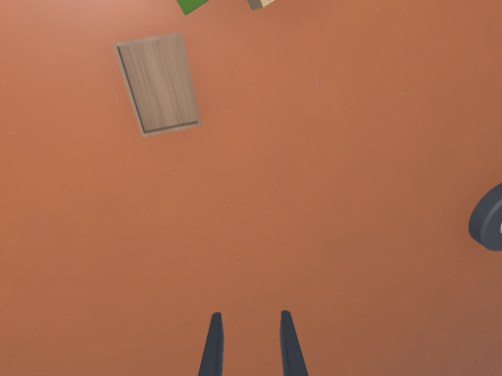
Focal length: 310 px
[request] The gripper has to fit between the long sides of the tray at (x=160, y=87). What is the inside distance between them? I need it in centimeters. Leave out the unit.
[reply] 4.1
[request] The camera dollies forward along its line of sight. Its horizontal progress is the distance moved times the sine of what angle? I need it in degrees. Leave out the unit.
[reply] 29
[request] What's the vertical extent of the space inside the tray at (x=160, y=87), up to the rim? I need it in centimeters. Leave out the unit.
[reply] 0.8
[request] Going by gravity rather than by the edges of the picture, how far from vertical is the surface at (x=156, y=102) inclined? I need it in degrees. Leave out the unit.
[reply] 90
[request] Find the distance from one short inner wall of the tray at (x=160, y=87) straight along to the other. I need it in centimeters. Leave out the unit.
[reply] 6.1
